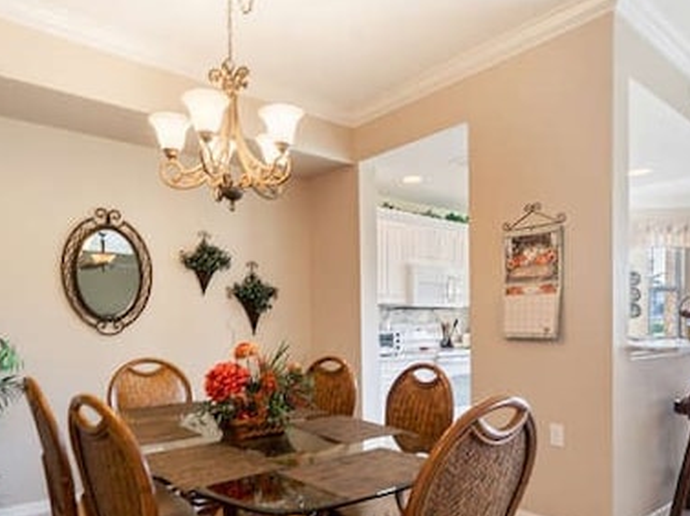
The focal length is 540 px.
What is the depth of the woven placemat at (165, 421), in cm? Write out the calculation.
Edge pixels: (119, 414), (202, 405)
Real size ≈ 37.3 cm
Apparent size = √((202 − 119)² + (414 − 405)²) = 83 px
Depth = focal length × real size ÷ apparent size = 540 × 37.3 ÷ 83 = 242.7 cm
